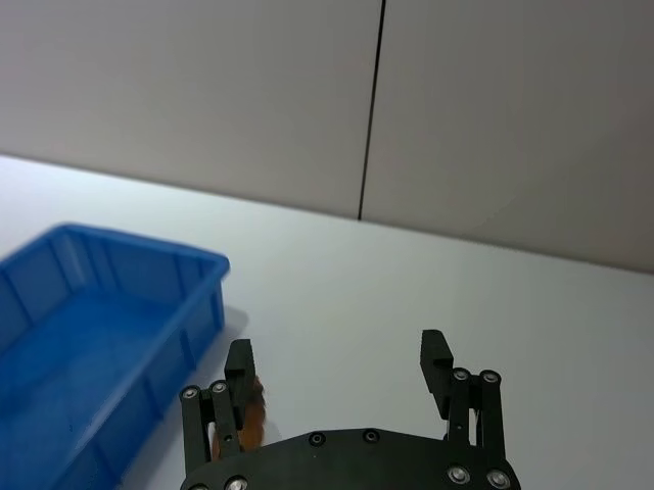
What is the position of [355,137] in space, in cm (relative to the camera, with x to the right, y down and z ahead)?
(3.7, -13.4, 49.9)

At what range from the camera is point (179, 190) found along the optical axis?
1.944 feet

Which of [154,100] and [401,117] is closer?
[401,117]

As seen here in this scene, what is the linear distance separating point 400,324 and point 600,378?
0.18 m

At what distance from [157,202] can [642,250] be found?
617 mm

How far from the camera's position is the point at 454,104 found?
1.457 ft

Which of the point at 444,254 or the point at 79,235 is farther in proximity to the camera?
the point at 444,254

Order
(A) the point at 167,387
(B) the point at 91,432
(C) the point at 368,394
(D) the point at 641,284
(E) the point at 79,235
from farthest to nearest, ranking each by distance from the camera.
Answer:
(D) the point at 641,284, (E) the point at 79,235, (C) the point at 368,394, (A) the point at 167,387, (B) the point at 91,432

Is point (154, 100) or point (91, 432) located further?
point (154, 100)

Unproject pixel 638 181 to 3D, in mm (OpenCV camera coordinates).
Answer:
(334, -69, 425)

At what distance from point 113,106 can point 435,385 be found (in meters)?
0.60

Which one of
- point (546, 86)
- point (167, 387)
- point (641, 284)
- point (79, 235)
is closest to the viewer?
point (167, 387)

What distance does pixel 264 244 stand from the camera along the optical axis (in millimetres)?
499

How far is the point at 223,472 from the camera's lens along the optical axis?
103 millimetres

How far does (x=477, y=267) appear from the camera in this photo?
1.559 feet

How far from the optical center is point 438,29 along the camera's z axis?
16.09 inches

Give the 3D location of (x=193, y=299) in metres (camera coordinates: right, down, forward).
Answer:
(-0.101, 0.042, 0.308)

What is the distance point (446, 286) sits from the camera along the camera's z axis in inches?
17.64

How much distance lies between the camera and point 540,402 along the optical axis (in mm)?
328

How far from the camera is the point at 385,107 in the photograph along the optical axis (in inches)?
18.46

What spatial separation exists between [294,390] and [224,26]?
0.42 metres

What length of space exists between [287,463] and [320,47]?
44.8 cm

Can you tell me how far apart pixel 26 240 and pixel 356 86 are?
438 mm
